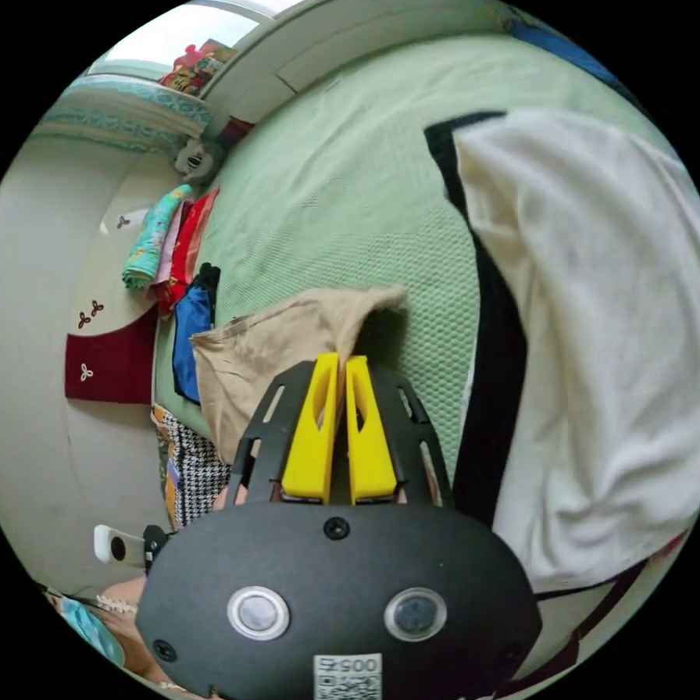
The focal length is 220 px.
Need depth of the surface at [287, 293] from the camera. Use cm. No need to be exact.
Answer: 34 centimeters
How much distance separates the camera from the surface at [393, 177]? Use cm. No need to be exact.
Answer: 24 centimeters
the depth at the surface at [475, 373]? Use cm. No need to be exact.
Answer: 12 centimeters
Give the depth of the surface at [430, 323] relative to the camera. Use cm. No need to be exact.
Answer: 20 centimeters
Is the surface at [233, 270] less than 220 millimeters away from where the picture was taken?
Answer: no
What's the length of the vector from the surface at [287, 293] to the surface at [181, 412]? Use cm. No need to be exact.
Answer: 68 centimeters
